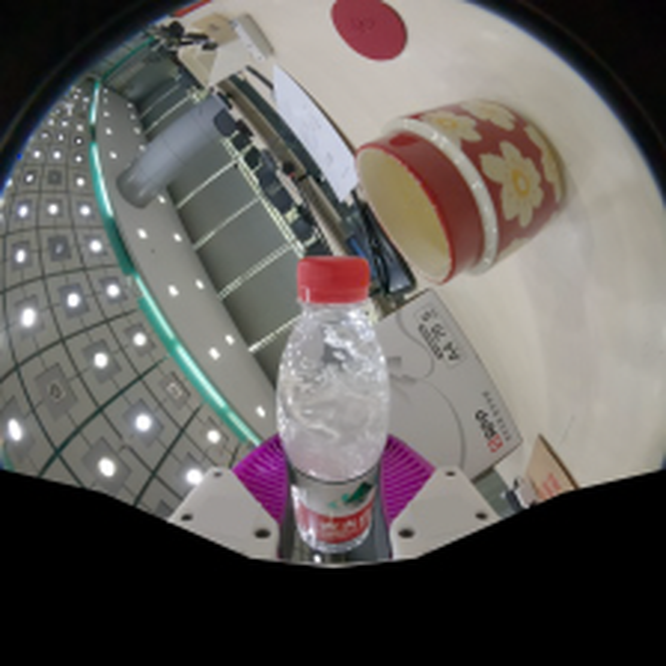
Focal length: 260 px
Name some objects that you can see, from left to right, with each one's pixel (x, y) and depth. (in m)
white paper sheet: [298, 111]; 0.346 m
white cardboard box: [447, 405]; 0.359 m
red floral cup: [456, 188]; 0.074 m

